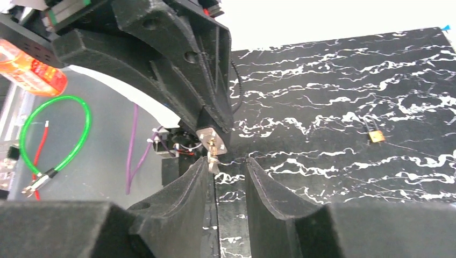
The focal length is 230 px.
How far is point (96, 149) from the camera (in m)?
0.595
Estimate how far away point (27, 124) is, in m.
0.629
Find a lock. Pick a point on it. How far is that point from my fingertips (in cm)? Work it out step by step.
Where the fingertips would meet: at (225, 161), depth ≈ 14.9 cm
Lock: at (376, 134), depth ≈ 56.1 cm
Forward = object depth − fingertip depth = 56.1 − 14.9 = 41.2 cm
Right of the fingertips ≈ 36.0 cm
Down from the fingertips ≈ -1.1 cm
Straight-line distance = √(forward² + right² + down²) = √(41.2² + 36.0² + (-1.1)²) = 54.7 cm
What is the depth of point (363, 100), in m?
0.604
